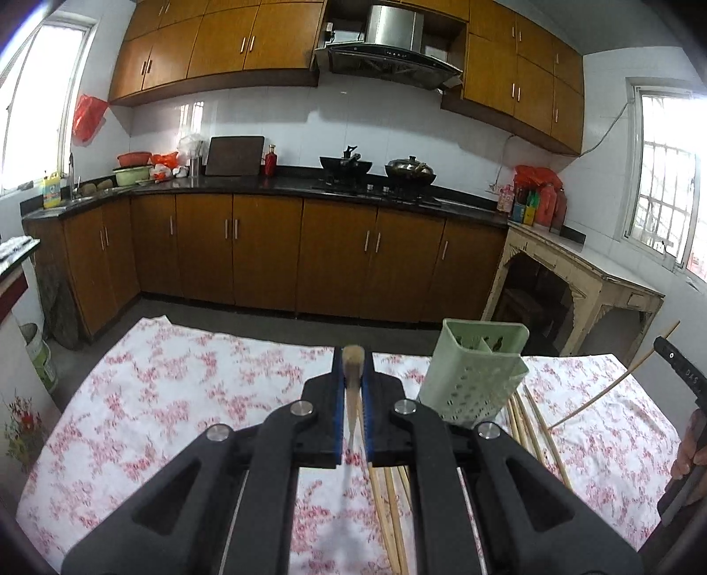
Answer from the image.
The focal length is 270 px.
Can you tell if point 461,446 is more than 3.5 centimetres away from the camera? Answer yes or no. Yes.
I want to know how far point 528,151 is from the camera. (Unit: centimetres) 170.1
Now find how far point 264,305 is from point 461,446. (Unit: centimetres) 162.5
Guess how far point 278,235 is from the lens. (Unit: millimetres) 1389
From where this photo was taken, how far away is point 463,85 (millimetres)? 1203
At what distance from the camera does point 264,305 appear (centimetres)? 158.6
